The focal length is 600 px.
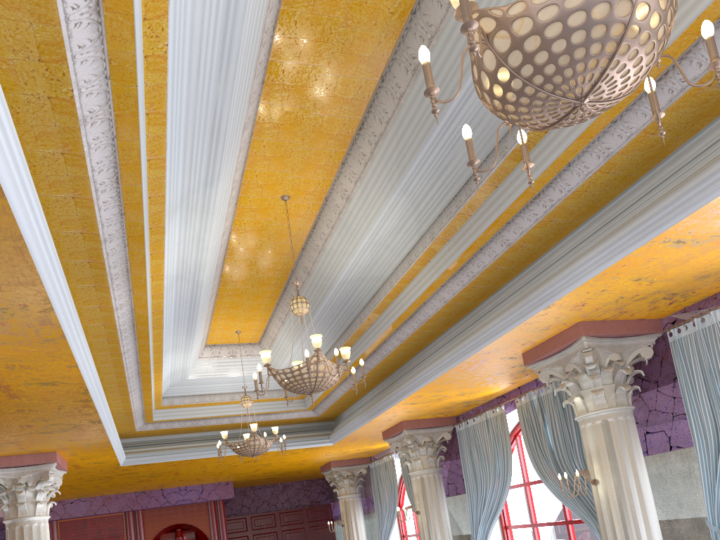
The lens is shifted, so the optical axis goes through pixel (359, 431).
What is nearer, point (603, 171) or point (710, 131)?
point (710, 131)

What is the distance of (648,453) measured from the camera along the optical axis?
22.2ft

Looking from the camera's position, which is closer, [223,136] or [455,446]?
[223,136]

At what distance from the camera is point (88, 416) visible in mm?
6948

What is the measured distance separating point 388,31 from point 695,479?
199 inches

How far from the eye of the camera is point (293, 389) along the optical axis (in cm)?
576

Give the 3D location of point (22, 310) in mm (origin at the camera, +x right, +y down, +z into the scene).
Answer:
(-2203, -794, 3934)

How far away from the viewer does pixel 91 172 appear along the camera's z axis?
3.54 metres

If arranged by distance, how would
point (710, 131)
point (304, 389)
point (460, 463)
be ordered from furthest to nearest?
point (460, 463), point (304, 389), point (710, 131)

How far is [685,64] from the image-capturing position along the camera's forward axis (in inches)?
136

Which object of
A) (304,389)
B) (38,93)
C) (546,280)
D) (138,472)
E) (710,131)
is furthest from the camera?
(138,472)

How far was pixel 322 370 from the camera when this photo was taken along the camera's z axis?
559 cm

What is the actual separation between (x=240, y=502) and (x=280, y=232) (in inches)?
495

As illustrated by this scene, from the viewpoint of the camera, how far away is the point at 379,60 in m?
4.52

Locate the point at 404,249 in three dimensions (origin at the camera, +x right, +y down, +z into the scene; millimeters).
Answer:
(467, -1902, 6296)

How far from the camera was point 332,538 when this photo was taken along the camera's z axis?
18933 mm

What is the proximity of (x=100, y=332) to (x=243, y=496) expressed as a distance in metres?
12.8

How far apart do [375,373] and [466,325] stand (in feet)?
7.35

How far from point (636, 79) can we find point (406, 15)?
2699 millimetres

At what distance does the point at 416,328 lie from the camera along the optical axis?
7330 millimetres

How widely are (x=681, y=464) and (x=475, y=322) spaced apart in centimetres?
267

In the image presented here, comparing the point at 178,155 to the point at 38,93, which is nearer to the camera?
the point at 38,93

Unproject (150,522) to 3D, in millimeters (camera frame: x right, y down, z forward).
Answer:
(-5433, 2334, 15588)
